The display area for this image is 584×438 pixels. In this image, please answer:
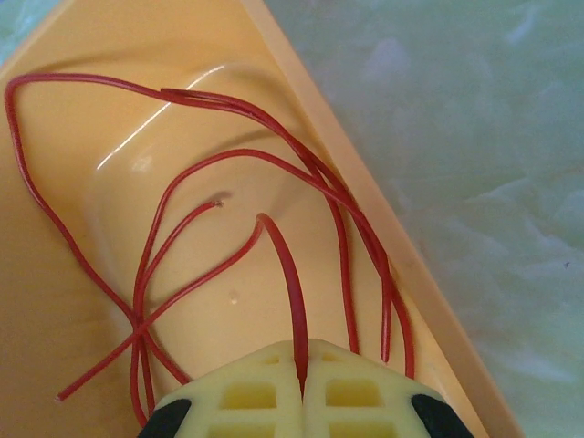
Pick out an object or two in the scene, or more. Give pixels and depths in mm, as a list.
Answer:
- orange bin (56, 347): 157 mm

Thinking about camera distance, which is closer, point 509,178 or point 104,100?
point 509,178

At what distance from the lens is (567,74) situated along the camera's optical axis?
0.125m

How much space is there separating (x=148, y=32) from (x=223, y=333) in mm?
135

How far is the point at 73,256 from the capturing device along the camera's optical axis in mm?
186

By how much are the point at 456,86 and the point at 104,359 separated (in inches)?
7.87

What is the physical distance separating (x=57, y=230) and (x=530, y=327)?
0.218 meters

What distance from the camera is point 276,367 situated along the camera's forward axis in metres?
0.076

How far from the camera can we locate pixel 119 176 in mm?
196

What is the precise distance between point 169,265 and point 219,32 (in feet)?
0.363

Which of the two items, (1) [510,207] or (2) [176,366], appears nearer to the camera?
(1) [510,207]

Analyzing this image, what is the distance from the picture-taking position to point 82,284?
182 mm

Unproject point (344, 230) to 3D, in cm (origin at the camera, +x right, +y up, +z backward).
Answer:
(2.0, -0.4, -14.4)

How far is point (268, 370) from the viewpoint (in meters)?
0.074

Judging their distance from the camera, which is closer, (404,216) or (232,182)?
(404,216)

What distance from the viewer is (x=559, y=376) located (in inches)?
4.56

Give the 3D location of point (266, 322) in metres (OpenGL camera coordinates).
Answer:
(-0.012, -0.045, -0.154)

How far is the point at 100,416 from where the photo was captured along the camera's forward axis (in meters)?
0.156
